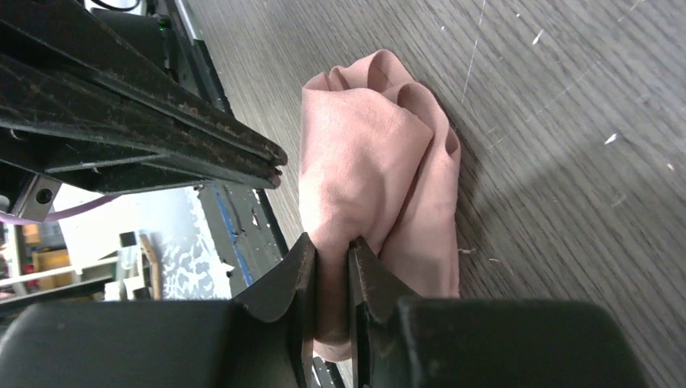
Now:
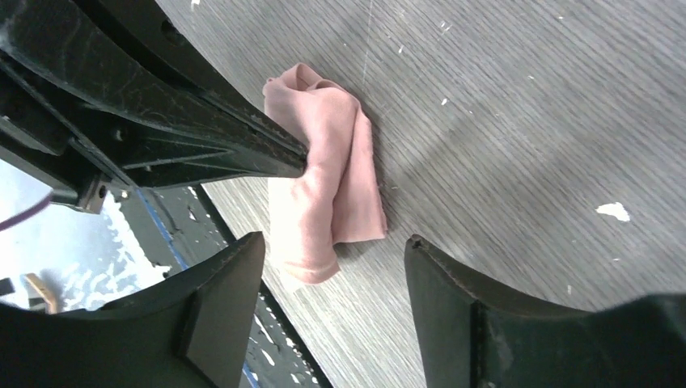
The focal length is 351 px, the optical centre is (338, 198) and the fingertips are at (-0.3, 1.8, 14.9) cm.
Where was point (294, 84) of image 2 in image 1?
[363, 82]
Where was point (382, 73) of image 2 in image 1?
[497, 76]
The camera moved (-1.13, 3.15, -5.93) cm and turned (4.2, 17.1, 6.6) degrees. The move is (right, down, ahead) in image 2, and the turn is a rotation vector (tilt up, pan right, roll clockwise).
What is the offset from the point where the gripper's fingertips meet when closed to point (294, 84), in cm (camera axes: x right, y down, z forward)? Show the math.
Match in image 1: (363, 82)
Lens distortion: small
Without the rotation = (363, 82) rotated by (-4.2, -17.1, -6.6) degrees = (245, 111)
Shift in x = 245 - 294 = -49 px
Pixels from centre = 245 - 338 = -93 px
Depth = (focal length * move right - pixels from centre * move ahead) / shift = (351 * (-1.13) - (-93) * (-5.93)) / (-49) = (-396.63 - 551.49) / (-49) = -948.12 / (-49) = 19.3 cm
Right of the camera = (x - centre x) * depth / focal length = (294 - 338) * 19.3 / 351 = -2.4 cm
Down from the camera = (y - centre y) * depth / focal length = (84 - 198) * 19.3 / 351 = -6.3 cm
Offset = (right, down, depth) - fingertips = (-2.4, -6.3, 19.3) - (-0.3, 1.8, 14.9) = (-2.1, -8.1, 4.4) cm
Between the fingers? no
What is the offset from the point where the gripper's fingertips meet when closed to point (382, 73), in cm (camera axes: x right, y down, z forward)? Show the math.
Match in image 1: (497, 76)
Lens distortion: small
Without the rotation = (497, 76) rotated by (-4.2, -17.1, -6.6) degrees = (369, 102)
Shift in y = 102 - 73 = 29 px
Pixels from centre = 102 - 198 = -96 px
Depth = (focal length * move down - pixels from centre * move ahead) / shift = (351 * 3.15 - (-96) * (-5.93)) / 29 = (1105.65 - 569.28) / 29 = 536.37 / 29 = 18.5 cm
Right of the camera = (x - centre x) * depth / focal length = (382 - 338) * 18.5 / 351 = 2.3 cm
Down from the camera = (y - centre y) * depth / focal length = (73 - 198) * 18.5 / 351 = -6.6 cm
Offset = (right, down, depth) - fingertips = (2.3, -6.6, 18.5) - (-0.3, 1.8, 14.9) = (2.6, -8.4, 3.6) cm
Between the fingers? no
